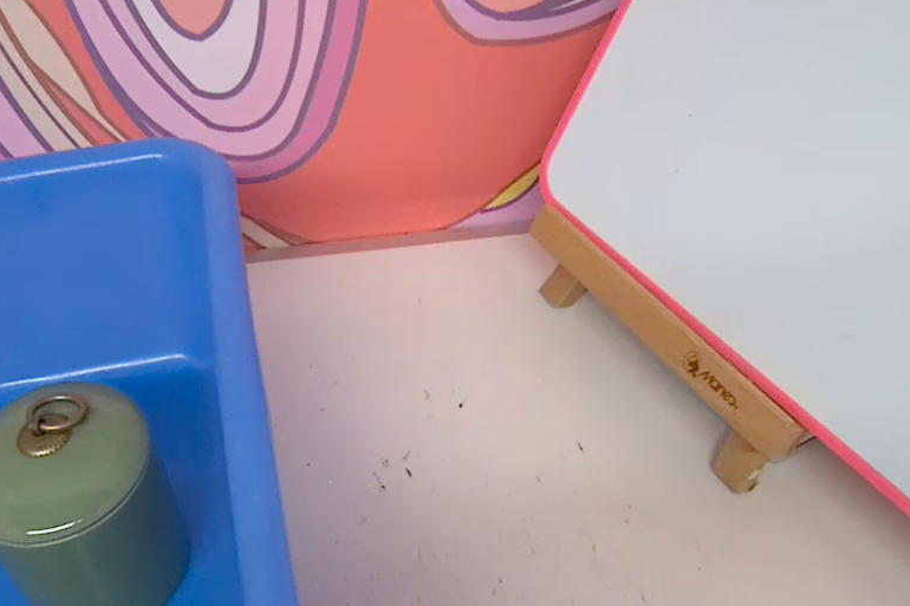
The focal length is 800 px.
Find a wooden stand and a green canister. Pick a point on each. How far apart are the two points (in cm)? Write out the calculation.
Wooden stand: at (767, 432), depth ≈ 38.7 cm
Green canister: at (66, 496), depth ≈ 32.5 cm
Difference across the image ≈ 31.6 cm
Depth difference = 38.7 - 32.5 = 6.2 cm
Straight-line distance = √(difference across the image² + depth difference²) = √(31.6² + 6.2²) = 32.2 cm
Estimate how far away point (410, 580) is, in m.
0.396
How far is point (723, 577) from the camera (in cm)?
39.5
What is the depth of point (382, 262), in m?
0.553
